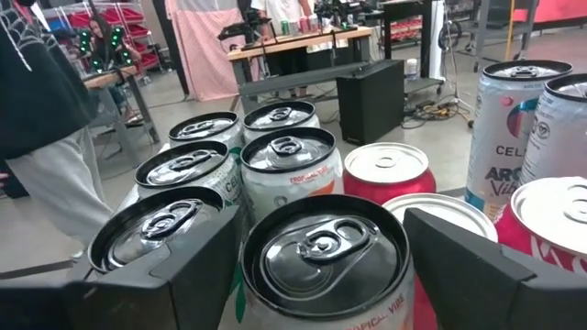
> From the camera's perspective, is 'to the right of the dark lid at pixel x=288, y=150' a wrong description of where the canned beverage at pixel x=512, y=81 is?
no
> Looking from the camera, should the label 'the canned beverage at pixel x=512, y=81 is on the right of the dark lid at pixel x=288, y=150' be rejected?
no
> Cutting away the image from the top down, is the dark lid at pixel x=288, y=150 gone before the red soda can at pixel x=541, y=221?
yes
